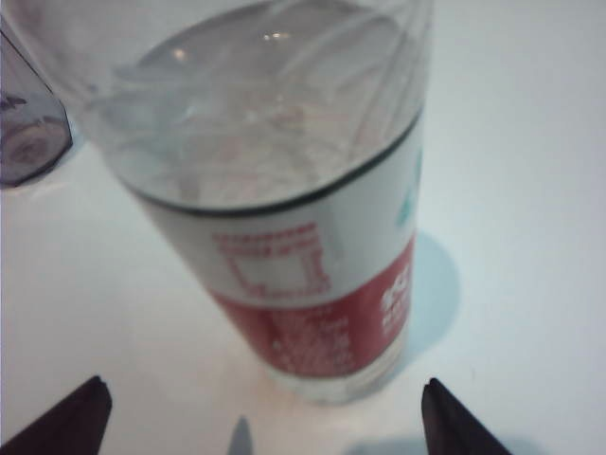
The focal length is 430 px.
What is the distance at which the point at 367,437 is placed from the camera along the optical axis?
0.16 meters

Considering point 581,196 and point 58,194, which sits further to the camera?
point 58,194

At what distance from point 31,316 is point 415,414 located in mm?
191

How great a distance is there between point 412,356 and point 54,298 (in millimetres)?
180

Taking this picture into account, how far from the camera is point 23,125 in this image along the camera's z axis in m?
0.26

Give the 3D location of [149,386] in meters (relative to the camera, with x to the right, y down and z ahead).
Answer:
(-0.069, 0.069, 0.188)

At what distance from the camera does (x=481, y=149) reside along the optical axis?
231mm

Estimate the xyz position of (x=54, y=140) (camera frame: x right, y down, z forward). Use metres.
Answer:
(-0.162, -0.055, 0.277)

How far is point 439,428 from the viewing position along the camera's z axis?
91mm

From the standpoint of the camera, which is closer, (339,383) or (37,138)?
(339,383)

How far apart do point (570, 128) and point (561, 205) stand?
5.2cm

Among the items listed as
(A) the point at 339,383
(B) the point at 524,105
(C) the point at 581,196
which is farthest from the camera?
(B) the point at 524,105

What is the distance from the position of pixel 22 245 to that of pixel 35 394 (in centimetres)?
9.4

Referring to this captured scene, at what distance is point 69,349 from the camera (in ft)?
0.67

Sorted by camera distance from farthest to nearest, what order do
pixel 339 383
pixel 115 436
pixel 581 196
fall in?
pixel 581 196 → pixel 115 436 → pixel 339 383

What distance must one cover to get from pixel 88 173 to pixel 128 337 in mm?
124

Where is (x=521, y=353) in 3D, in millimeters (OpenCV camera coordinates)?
(84, 50, 170)

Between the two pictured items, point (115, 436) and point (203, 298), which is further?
point (203, 298)

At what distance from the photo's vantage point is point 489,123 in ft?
0.79

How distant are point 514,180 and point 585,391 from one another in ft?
0.33

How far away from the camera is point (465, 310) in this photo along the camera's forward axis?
183mm

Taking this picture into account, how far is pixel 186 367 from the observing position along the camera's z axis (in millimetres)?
190

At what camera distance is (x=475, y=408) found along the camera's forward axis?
6.37 inches
